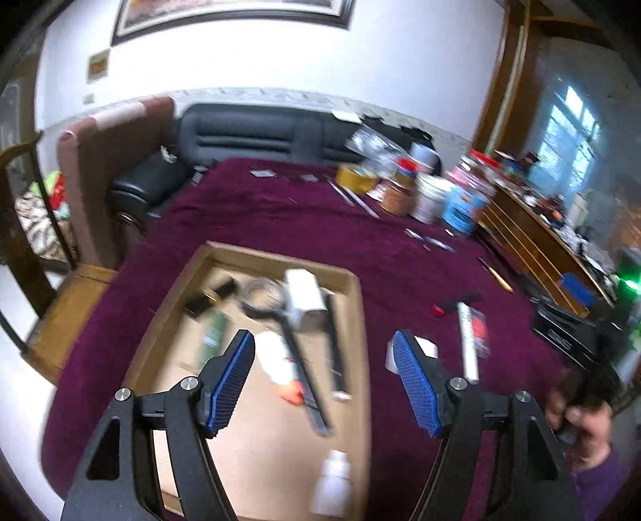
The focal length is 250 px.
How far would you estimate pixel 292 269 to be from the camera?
31.6cm

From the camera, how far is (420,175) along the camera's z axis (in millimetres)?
540

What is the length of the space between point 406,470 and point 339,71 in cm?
185.6

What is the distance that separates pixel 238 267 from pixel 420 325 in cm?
26.6

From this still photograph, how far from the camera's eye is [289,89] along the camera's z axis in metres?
1.31

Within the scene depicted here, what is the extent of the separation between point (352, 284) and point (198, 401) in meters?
0.27

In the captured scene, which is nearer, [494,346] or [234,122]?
[494,346]

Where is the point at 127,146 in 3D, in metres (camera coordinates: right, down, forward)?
(-1.059, -0.680, 0.893)

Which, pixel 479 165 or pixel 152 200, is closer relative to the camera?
pixel 479 165

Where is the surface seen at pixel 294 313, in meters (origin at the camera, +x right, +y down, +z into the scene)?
(-0.030, 0.047, 0.264)

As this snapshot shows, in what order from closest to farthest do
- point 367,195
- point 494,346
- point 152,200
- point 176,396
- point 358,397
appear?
point 176,396
point 358,397
point 494,346
point 367,195
point 152,200

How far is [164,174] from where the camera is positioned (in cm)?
107.6

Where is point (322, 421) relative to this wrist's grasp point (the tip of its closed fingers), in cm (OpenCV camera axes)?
(0.1, 10.3, 6.5)

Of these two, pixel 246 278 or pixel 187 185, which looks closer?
pixel 246 278

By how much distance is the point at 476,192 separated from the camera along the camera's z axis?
1.577 ft

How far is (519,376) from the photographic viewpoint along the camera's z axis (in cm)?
27.6

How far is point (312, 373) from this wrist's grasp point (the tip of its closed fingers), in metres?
0.13

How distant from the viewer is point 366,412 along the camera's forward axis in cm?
18.8

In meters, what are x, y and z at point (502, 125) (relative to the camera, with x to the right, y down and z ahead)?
(1.169, -0.943, 1.057)

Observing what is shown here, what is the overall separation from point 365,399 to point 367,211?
0.44 meters

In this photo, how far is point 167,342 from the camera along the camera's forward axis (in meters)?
0.21

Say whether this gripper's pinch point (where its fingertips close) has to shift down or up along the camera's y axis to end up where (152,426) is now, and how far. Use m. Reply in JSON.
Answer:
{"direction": "down", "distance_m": 0.019}

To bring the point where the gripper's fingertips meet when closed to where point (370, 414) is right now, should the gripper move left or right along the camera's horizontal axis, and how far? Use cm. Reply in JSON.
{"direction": "right", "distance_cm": 5.0}

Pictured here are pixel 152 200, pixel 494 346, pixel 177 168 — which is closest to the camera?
pixel 494 346

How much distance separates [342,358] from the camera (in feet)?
0.82

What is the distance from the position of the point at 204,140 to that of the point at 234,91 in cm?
43.9

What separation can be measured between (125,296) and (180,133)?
4.746 feet
